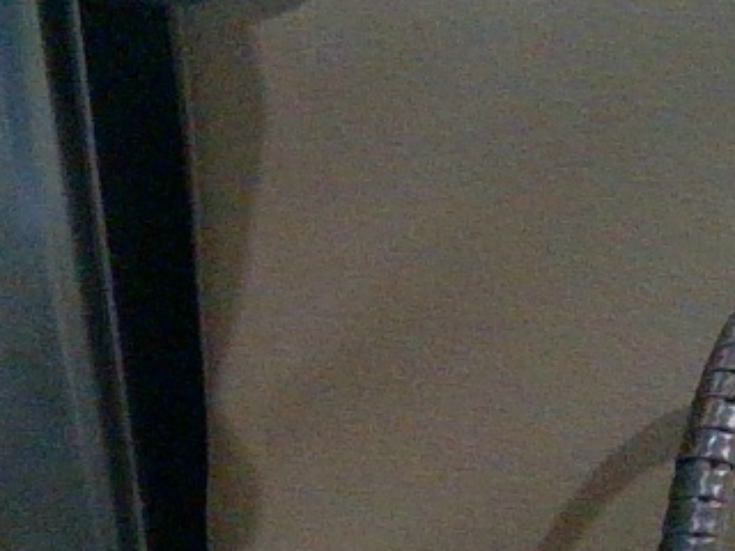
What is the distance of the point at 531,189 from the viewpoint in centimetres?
26.0

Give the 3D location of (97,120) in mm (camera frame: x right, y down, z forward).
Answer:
(-75, -43, 256)

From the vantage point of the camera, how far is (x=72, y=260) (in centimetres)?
25.6

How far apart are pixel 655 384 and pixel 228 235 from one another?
0.136 m

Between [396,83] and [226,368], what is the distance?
0.334 ft

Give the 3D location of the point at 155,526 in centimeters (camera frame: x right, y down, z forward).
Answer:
(-7.6, 9.0, 31.6)

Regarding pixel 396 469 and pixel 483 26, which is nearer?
pixel 483 26

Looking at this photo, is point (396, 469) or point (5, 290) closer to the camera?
point (5, 290)

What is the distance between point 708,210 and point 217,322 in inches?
5.65

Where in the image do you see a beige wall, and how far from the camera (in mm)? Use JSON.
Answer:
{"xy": [460, 290], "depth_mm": 272}

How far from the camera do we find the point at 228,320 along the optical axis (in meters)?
0.279

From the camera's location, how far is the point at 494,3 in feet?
0.794

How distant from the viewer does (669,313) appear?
0.275 metres

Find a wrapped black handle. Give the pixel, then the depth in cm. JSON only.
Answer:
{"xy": [706, 520], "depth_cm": 16.7}

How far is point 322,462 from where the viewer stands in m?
0.297

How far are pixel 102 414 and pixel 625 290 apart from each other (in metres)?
0.162

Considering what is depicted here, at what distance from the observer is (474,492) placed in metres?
0.298

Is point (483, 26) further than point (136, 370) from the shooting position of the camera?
No

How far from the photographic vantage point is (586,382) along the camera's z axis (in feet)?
0.928
